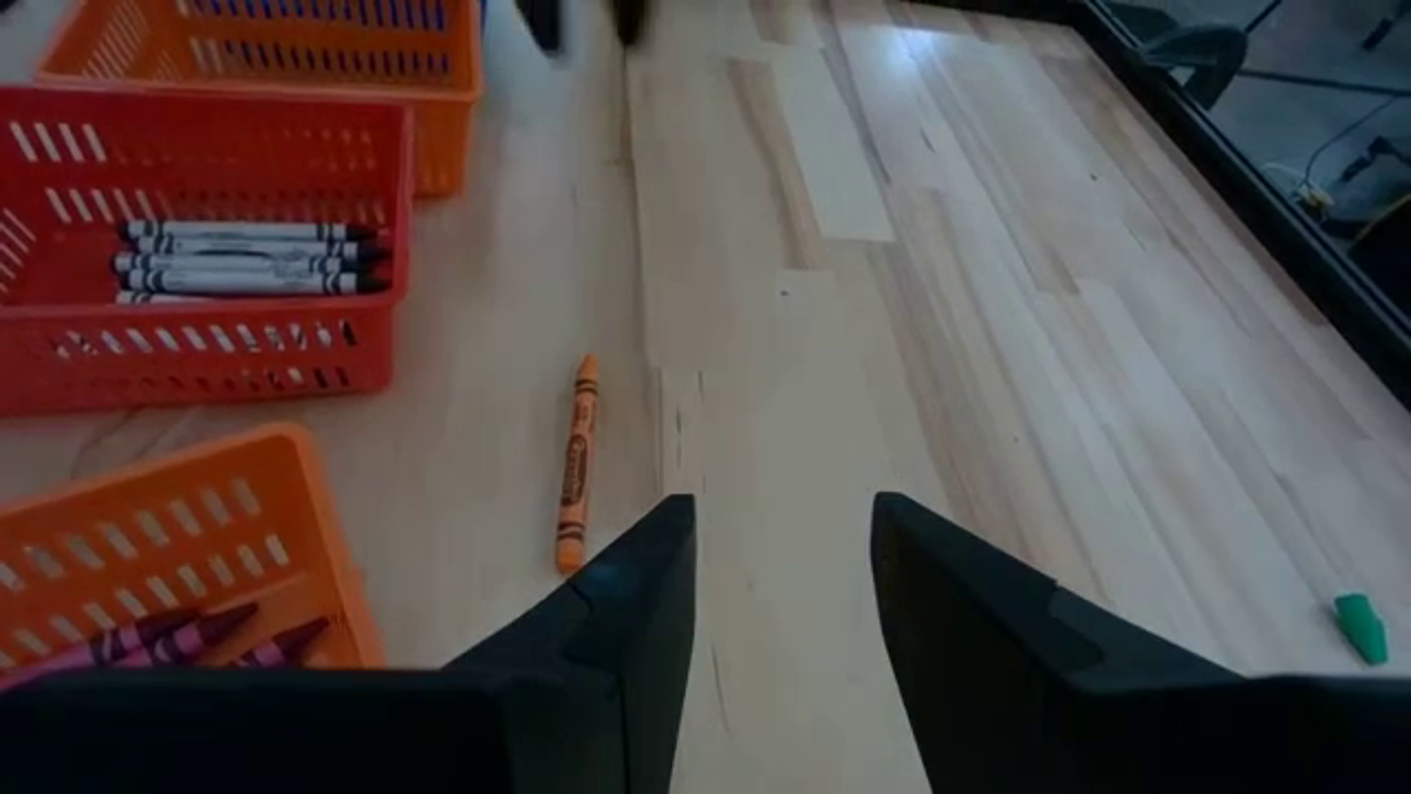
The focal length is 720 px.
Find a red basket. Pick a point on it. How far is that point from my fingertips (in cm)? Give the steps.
Where the fingertips would meet: at (781, 522), depth ~ 10.9 cm
Red basket: at (124, 155), depth ~ 26.0 cm
Ahead = object depth - fingertip depth = 26.0 - 10.9 = 15.1 cm
Right of the fingertips ~ -22.5 cm
Down from the fingertips ~ -10.8 cm
Distance = sqrt(ahead**2 + right**2 + down**2) = sqrt(15.1**2 + (-22.5)**2 + (-10.8)**2) = 29.2 cm
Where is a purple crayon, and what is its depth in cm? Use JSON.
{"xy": [287, 649], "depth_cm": 19.5}
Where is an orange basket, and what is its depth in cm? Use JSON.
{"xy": [356, 47], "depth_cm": 34.8}
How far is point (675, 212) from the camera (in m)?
0.357
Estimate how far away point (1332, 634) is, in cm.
26.9
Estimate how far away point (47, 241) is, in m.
0.268
